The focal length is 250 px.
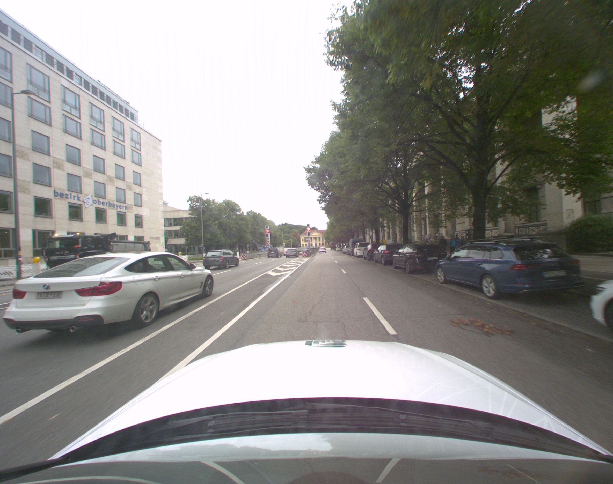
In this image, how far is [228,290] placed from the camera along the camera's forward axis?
9490 millimetres

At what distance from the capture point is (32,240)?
2441 centimetres

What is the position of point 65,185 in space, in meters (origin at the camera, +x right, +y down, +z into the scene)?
(-24.62, -5.73, 27.64)

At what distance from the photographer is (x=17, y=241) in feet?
68.8

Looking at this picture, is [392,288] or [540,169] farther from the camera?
[540,169]

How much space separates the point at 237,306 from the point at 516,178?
1627cm

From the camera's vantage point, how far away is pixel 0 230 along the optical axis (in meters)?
22.3

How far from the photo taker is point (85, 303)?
3.99 meters

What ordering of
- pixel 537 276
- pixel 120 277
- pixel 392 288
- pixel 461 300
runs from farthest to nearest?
pixel 392 288
pixel 461 300
pixel 537 276
pixel 120 277

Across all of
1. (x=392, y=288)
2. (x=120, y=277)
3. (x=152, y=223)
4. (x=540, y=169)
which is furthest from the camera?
(x=152, y=223)

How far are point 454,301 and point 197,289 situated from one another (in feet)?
23.4

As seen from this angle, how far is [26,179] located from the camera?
24.2m

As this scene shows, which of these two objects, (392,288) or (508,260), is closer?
(508,260)

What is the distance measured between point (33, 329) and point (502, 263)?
28.8 ft

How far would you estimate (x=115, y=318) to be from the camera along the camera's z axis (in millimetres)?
4513

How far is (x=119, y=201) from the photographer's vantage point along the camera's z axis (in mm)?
34649

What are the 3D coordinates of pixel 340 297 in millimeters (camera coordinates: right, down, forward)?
(1033, 1619, 7299)

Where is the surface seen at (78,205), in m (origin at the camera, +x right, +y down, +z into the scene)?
(-24.39, -3.86, 28.74)

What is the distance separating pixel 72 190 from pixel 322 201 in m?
27.2

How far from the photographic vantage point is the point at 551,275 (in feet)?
17.3

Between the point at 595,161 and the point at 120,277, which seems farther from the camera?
the point at 595,161

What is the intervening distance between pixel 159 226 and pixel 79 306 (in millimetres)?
43296

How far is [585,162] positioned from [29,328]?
1605cm
